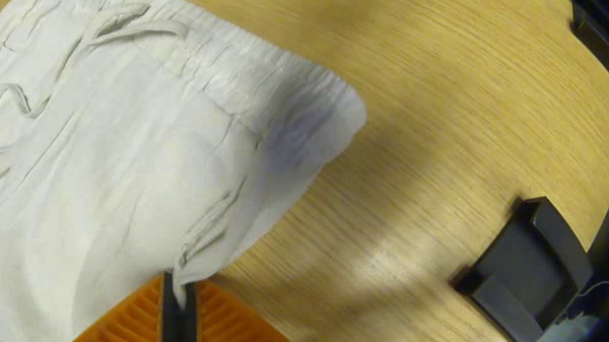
For the wooden table at pixel [435, 42] and point [210, 292], how much farther from the camera is the first? 3.5 centimetres, approximately.
How far from the camera would you say point [281, 285] is? I'd say 14.1 centimetres.
Which is at less depth: point [95, 19] or point [428, 283]? Pretty sure it's point [428, 283].
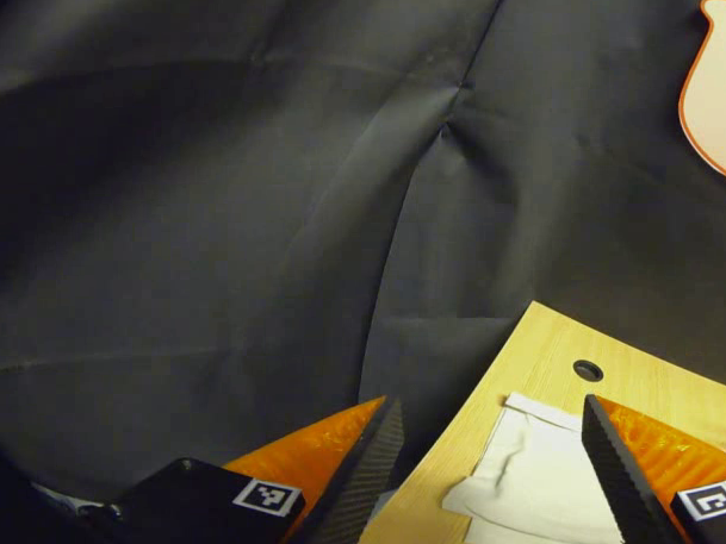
For point [570, 375] and point [317, 501], how much farther from the camera is the first? 41.3 centimetres, approximately.
How far from the camera would you say the cuffs at pixel [533, 423] is? I'd say 40.4 centimetres.
Which is at less depth: point [446, 393] or point [308, 170]? Pretty sure it's point [308, 170].
